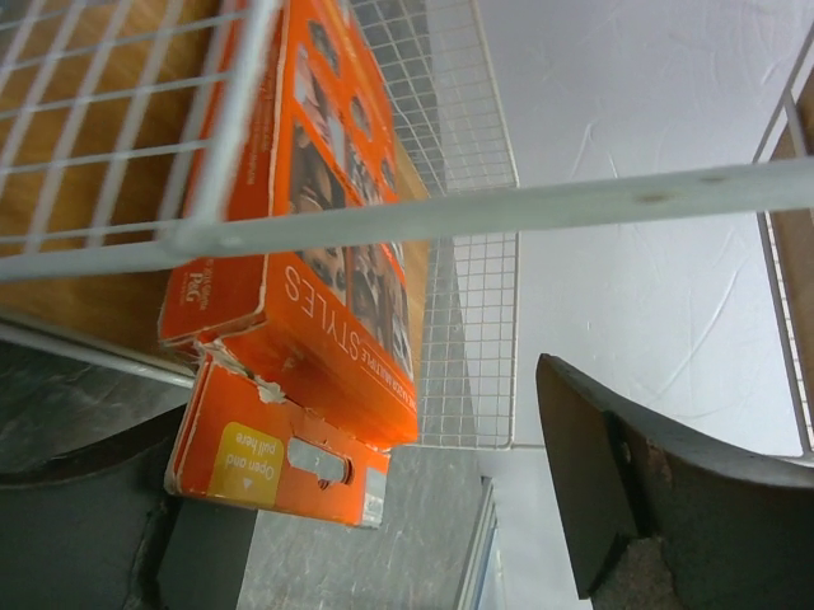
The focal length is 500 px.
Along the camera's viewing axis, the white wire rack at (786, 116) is 11 in out.
